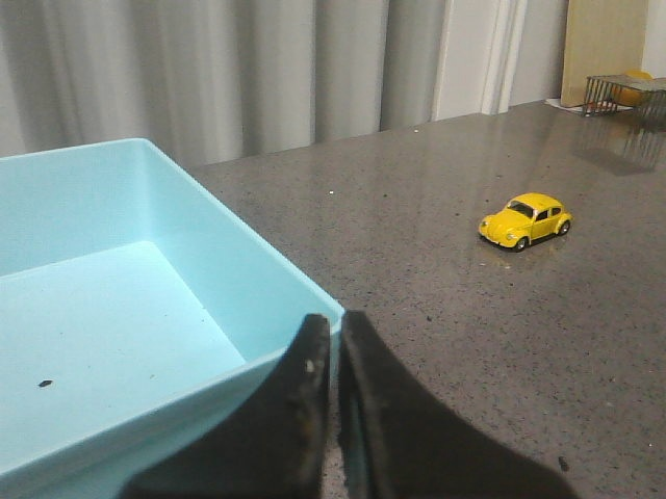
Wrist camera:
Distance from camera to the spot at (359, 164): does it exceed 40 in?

No

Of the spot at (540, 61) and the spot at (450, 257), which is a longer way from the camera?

Farther: the spot at (540, 61)

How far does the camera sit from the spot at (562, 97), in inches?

About 40 in.

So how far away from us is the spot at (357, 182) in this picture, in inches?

It's about 26 in away.

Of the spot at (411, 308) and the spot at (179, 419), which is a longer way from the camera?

The more distant is the spot at (411, 308).

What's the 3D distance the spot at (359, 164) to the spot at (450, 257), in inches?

They're about 10 in apart.

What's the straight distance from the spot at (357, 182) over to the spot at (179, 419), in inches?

Looks like 19 in.

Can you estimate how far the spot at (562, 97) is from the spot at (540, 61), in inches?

I get 3 in.

